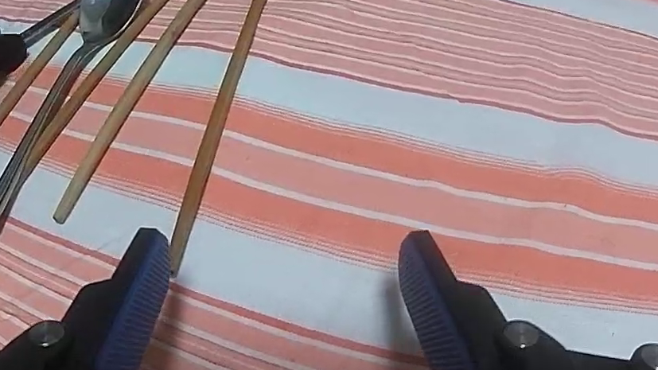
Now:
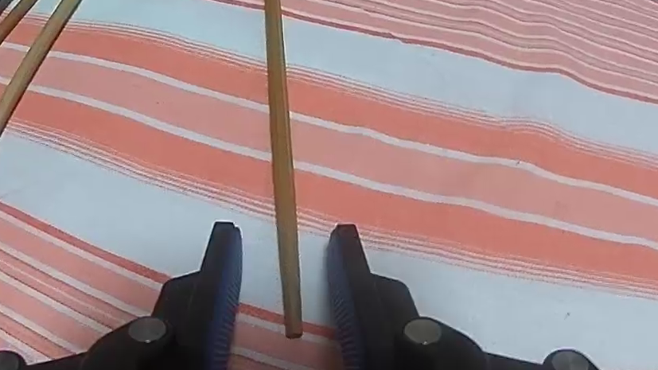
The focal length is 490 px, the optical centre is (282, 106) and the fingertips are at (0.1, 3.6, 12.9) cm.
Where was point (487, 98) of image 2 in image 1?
[536, 149]
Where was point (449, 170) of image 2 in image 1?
[507, 215]
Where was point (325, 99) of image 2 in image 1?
[397, 157]
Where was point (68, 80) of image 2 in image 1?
[152, 139]
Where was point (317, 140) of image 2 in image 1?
[392, 193]
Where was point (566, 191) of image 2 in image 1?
[608, 228]
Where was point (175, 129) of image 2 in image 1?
[261, 185]
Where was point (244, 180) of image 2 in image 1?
[328, 229]
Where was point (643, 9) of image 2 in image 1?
out of view
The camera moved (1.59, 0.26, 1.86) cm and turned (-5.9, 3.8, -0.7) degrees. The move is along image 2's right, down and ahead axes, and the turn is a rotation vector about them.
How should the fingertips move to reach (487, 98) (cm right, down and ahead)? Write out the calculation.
Same point in image 1: (536, 149)
Lens distortion: too large to triangulate
Depth: about 15.9 cm
Right of the camera: about 7.1 cm
Down from the camera: about -0.3 cm
Offset = (right, down, depth) - fingertips = (7.1, -0.3, 15.9) - (0.1, 3.6, 12.9) = (7.0, -3.9, 3.0) cm
Is that point where the fingertips would close? no
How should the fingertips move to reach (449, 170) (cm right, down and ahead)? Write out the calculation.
Same point in image 1: (507, 215)
Lens distortion: too large to triangulate
Depth: about 14.2 cm
Right of the camera: about 5.1 cm
Down from the camera: about 1.9 cm
Offset = (right, down, depth) - fingertips = (5.1, 1.9, 14.2) - (0.1, 3.6, 12.9) = (5.0, -1.7, 1.3) cm
Is that point where the fingertips would close? no
